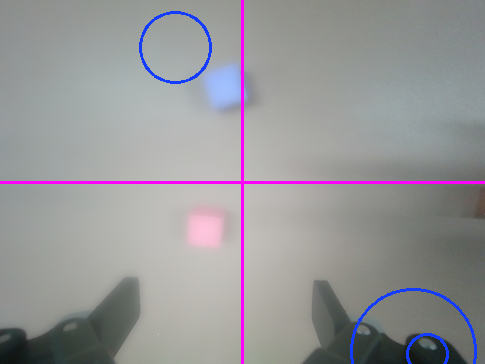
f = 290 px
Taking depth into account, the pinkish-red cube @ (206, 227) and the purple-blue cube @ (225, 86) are 0.24 m apart.
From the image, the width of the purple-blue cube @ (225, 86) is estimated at 0.06 m.
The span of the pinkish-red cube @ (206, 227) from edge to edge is 0.06 m.
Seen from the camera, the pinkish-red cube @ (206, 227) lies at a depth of 0.53 m.
